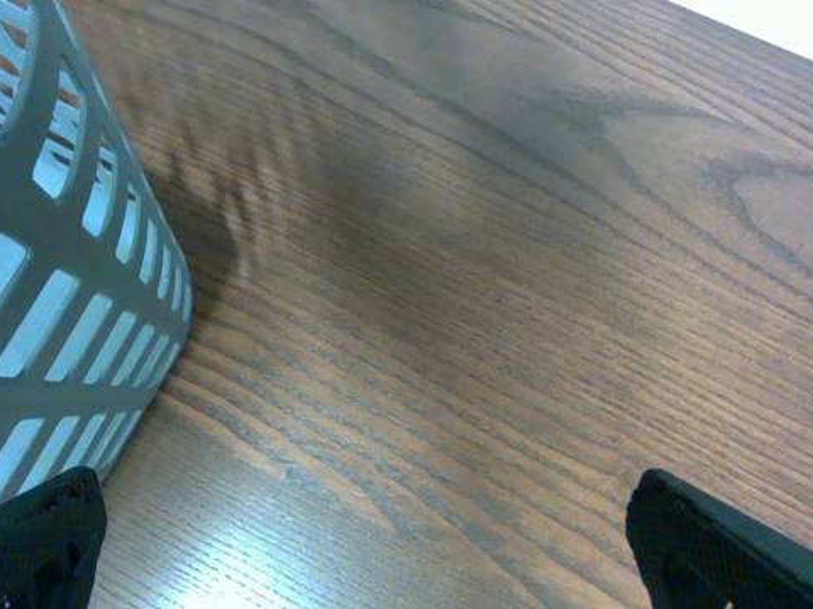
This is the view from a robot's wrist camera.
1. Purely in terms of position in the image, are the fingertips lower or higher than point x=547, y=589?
higher
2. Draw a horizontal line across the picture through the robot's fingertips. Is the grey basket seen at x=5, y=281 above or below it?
above
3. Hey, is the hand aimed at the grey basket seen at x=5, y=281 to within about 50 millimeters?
no
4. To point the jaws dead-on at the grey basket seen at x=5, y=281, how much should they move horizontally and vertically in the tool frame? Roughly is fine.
left 64 millimeters; up 33 millimeters
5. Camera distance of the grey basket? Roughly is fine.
98 millimeters
